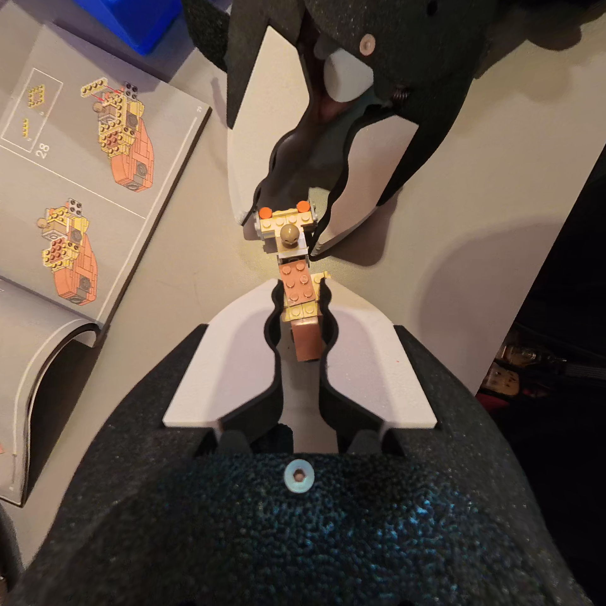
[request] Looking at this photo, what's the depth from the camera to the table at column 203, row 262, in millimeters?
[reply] 191 mm, roughly.
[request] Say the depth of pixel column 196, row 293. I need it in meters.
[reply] It's roughly 0.192 m from the lens.
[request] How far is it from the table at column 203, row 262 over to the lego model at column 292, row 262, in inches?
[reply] Roughly 3.2 in.
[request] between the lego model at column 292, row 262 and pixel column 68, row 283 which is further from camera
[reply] Pixel column 68, row 283 is more distant.
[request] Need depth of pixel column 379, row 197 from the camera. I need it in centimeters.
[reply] Around 14.1 cm.
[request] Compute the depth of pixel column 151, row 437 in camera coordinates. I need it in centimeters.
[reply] 5.9 cm or so.
